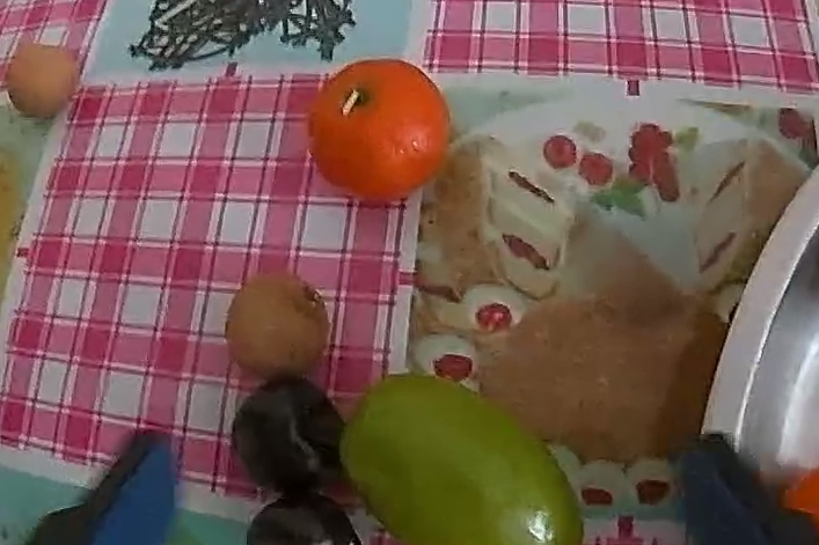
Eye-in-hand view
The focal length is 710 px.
**Question:** To put the green fruit at (461, 484) at the orange at (378, 113), which way in the frame must it move? Answer with up or down.
**Answer:** up

**Question:** Hey, can you tell me if the orange at (378, 113) is narrower than 8 cm? Return a boolean.
**Answer:** true

